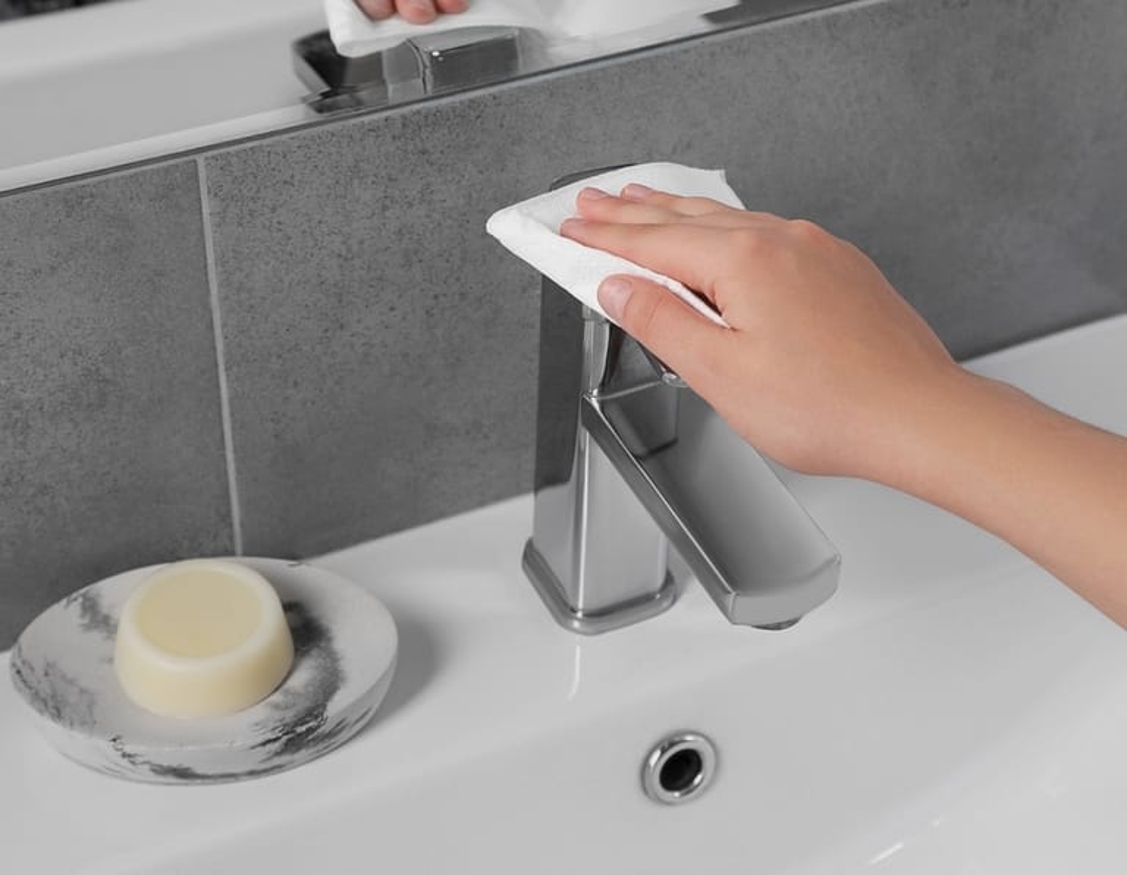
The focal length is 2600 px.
Given the soap dish seen at (219,742) and point (1121,344), the farther one from the lens is point (1121,344).
From where the picture was taken, the white paper towel seen at (586,260) is about 83.3 cm away.
The distance between the camera and the cream colored soap seen at (201,640) comes out to 88.7 cm.
By my estimate, point (512,670) is 95.4 cm from the camera.
A string stretched from the white paper towel seen at (586,260) to the cream colored soap seen at (201,640) would measure 19.0 cm.
From point (512,670) to the soap dish seen at (219,742) it is 12.5 cm.
The camera sees point (234,496) at a depth of 96.5 cm.
